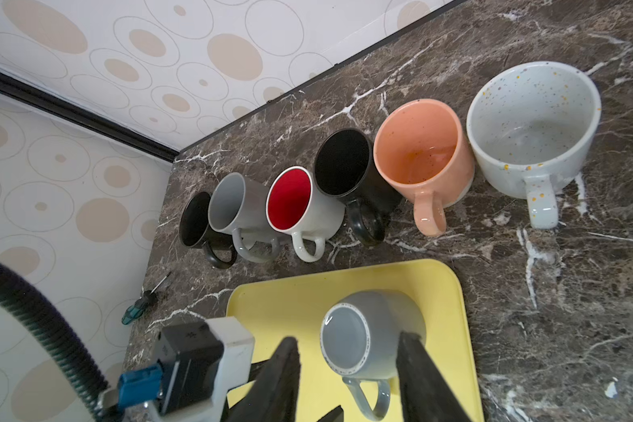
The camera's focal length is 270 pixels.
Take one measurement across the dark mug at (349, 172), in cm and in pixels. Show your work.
Physical span ≈ 12.6 cm
Edge pixels: (325, 140), (387, 220)
Span in pixels = √((387 − 325)² + (220 − 140)²) = 101 px
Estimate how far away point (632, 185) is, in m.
0.241
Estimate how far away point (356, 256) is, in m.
0.372
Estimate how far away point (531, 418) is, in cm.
23.1
